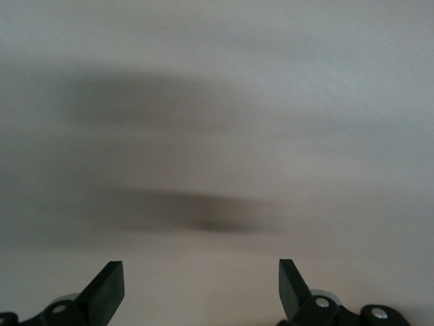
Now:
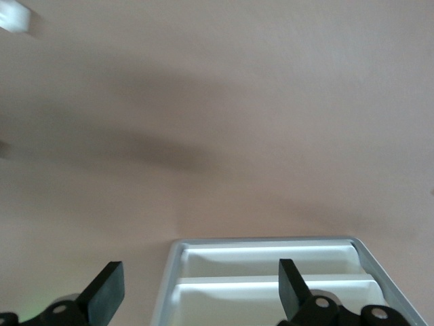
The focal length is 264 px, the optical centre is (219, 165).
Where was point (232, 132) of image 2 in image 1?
[266, 280]
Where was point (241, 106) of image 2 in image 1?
[277, 248]
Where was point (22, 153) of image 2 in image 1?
out of view
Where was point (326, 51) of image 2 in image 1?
[394, 163]
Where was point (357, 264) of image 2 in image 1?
out of view
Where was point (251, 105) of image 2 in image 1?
[291, 244]
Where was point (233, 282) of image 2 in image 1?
out of view
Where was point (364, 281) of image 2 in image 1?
out of view
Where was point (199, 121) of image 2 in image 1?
[218, 273]
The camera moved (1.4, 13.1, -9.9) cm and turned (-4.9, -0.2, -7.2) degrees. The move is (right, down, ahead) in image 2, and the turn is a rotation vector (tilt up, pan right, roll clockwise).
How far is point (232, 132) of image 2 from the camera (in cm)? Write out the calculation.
Match in image 1: (266, 280)
Lens distortion: small
Without the rotation = (266, 280) rotated by (4.9, 0.2, 7.2) degrees = (252, 259)
Disparity in y = 259 − 132 = 127 px
Pixels from centre = 259 − 165 = 94 px
Depth = (focal length × move down − pixels from centre × move ahead) ÷ disparity = (264 × 13.1 − 94 × (-9.9)) ÷ 127 = (3458.4 − (-930.6)) ÷ 127 = 4389 ÷ 127 = 34.6 cm
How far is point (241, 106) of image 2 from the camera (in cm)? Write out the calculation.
Match in image 1: (277, 248)
Lens distortion: small
Without the rotation = (277, 248) rotated by (4.9, 0.2, 7.2) degrees = (267, 230)
Disparity in y = 230 − 106 = 124 px
Pixels from centre = 230 − 165 = 65 px
Depth = (focal length × move down − pixels from centre × move ahead) ÷ disparity = (264 × 13.1 − 65 × (-9.9)) ÷ 124 = (3458.4 − (-643.5)) ÷ 124 = 4101.9 ÷ 124 = 33.1 cm
